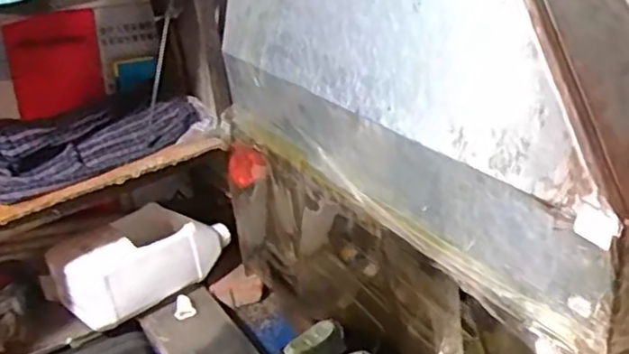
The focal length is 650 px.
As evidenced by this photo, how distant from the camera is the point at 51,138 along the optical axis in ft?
3.306

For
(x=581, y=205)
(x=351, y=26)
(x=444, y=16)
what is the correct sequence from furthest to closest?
(x=351, y=26)
(x=444, y=16)
(x=581, y=205)

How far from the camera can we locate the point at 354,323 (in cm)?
98.5

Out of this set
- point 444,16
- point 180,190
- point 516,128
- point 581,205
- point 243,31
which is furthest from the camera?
point 180,190

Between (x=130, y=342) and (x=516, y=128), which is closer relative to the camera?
(x=516, y=128)

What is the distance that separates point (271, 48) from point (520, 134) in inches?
16.64

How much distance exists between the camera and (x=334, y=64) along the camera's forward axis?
78.7cm

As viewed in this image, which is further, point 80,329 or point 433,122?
point 80,329

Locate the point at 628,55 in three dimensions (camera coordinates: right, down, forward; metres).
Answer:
(0.267, -0.103, 0.554)

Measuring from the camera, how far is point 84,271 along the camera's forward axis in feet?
3.504

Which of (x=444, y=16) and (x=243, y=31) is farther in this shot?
(x=243, y=31)

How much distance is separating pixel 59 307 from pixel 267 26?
62.4cm

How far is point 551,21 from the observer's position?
54.8cm

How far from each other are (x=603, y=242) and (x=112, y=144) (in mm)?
797

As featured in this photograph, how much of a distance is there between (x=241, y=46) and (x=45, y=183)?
35.2 cm

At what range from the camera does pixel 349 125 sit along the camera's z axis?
30.19 inches

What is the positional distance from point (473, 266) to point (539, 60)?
0.225 meters

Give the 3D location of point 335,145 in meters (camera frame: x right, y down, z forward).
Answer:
(0.027, -0.039, 0.823)

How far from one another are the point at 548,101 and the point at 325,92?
1.022 ft

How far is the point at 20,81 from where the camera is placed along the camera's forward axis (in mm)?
1118

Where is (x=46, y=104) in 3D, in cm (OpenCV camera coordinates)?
(-49.7, -13.4, 120.9)

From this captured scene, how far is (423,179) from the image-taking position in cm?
70.1

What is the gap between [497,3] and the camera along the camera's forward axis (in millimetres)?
580
